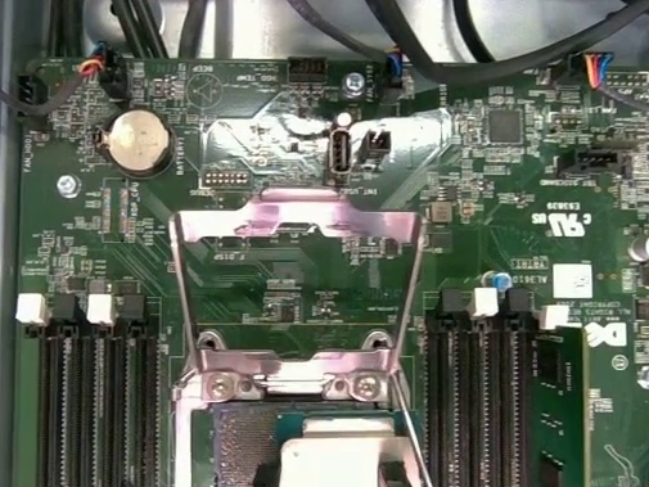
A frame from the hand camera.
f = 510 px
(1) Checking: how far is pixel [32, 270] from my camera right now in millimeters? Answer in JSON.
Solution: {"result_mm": 162}
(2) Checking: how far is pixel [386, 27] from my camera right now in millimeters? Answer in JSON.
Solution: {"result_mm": 142}
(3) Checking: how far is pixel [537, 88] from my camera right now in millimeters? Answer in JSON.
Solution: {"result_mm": 183}
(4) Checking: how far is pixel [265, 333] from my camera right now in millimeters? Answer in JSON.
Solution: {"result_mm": 166}
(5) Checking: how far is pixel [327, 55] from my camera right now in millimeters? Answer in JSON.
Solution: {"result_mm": 191}
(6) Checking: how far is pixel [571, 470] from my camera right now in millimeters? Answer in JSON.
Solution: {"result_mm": 142}
